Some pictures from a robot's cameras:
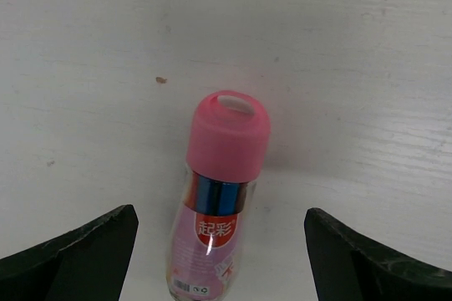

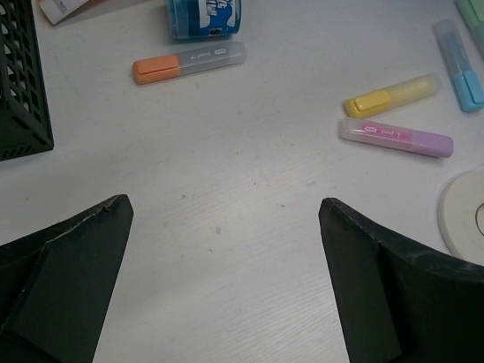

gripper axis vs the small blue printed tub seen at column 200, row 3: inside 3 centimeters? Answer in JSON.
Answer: {"answer": false}
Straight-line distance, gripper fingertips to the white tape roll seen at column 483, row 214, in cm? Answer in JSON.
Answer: {"answer_cm": 33.3}
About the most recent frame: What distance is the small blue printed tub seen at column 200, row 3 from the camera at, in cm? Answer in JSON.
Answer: {"answer_cm": 32.3}
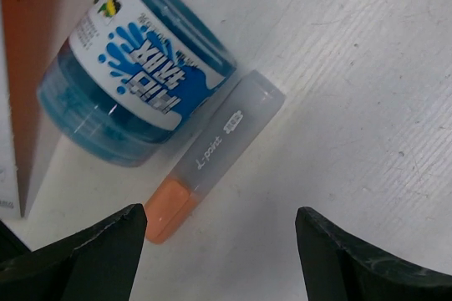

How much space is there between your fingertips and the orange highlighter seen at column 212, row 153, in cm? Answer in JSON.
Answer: {"answer_cm": 4.4}
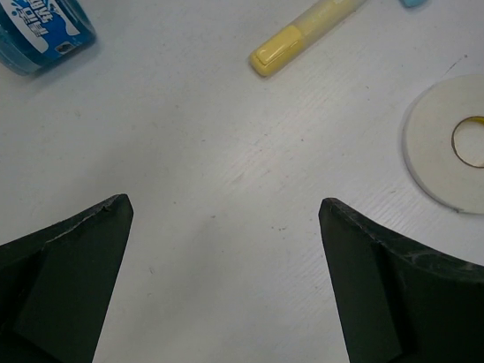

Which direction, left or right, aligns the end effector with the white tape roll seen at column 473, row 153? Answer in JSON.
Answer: {"answer": "right"}
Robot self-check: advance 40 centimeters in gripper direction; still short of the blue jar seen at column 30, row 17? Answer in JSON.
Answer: {"answer": false}
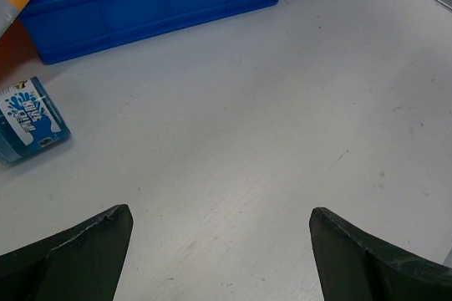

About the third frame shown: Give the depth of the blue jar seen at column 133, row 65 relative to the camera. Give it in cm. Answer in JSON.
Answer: {"answer_cm": 12.6}
